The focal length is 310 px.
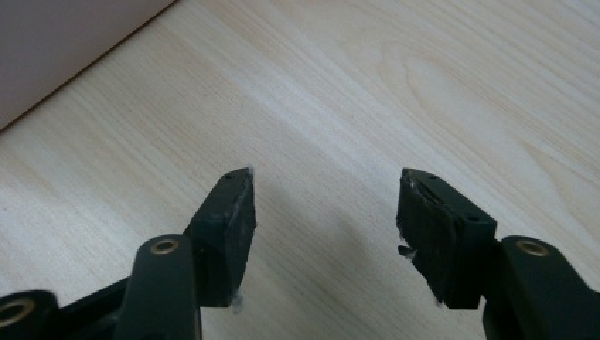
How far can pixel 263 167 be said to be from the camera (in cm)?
12.7

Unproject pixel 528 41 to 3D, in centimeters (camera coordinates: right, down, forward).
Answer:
(12.5, -7.0, 16.7)

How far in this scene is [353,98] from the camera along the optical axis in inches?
5.62

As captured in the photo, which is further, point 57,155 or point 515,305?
point 57,155

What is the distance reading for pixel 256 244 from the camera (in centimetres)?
11.8

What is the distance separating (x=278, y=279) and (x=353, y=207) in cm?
4.1

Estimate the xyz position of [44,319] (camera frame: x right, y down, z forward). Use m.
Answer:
(-0.042, 0.025, 0.050)

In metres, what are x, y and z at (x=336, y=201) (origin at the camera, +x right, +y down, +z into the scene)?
(0.015, 0.013, 0.127)

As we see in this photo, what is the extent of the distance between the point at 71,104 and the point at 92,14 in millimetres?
37

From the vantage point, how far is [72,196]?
0.115 m

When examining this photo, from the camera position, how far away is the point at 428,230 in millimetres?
80

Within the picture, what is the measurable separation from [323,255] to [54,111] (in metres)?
0.123

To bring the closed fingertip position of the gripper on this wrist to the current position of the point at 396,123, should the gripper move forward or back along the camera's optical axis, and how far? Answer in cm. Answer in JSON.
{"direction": "forward", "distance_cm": 2.9}

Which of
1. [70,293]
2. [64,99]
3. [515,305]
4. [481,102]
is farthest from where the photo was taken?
[481,102]

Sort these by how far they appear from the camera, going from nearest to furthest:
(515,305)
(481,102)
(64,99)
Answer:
(515,305), (64,99), (481,102)

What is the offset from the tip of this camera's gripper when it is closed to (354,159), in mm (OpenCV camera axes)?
(15, -11, 21)

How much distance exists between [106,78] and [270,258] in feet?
0.340

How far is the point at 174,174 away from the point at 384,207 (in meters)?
0.086

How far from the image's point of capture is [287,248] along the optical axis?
4.66 inches

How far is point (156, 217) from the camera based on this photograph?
0.116 meters

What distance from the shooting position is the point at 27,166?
11.7 cm

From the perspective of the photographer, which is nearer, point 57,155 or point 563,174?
point 57,155

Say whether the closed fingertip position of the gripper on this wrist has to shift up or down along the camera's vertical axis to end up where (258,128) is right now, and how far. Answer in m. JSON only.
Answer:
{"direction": "up", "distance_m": 0.024}

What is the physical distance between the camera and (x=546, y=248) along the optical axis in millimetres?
63

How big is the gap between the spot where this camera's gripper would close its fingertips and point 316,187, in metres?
0.015

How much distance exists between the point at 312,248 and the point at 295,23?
0.109 m

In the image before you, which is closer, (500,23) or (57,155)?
(57,155)
